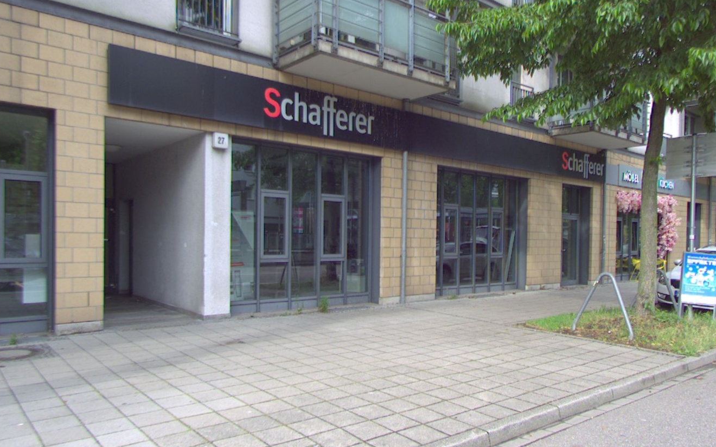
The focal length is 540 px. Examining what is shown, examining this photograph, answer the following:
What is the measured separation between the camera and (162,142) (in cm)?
1013

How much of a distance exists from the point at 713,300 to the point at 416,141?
6.21 metres

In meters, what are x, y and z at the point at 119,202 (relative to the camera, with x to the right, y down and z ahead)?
(-5.52, -0.46, 12.69)

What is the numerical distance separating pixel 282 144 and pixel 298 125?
55 cm

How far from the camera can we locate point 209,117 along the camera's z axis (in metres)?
8.64

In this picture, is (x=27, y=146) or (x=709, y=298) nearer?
(x=709, y=298)

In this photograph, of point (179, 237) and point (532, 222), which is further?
point (532, 222)

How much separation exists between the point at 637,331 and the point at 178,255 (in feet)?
25.4

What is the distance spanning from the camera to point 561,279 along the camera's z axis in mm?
15293

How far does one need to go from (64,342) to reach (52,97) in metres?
3.16

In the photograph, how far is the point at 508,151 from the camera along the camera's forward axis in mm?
13537

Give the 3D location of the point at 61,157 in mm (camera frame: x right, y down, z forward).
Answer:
(-4018, -852, 7482)

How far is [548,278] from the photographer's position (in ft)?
48.9

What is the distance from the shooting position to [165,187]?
33.7ft

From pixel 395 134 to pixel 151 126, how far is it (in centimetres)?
471

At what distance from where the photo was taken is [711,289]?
30.6ft

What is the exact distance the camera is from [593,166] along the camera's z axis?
16.1 m

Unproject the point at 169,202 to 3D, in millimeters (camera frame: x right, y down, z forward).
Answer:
(-3486, -357, 10118)

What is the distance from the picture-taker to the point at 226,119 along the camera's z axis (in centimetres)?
887

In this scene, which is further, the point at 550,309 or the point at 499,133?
the point at 499,133

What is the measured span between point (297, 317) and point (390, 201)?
3305mm

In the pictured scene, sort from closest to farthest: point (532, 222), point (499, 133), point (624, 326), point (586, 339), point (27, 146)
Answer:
point (586, 339) → point (624, 326) → point (27, 146) → point (499, 133) → point (532, 222)

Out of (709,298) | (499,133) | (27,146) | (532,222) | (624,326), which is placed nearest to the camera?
(624,326)
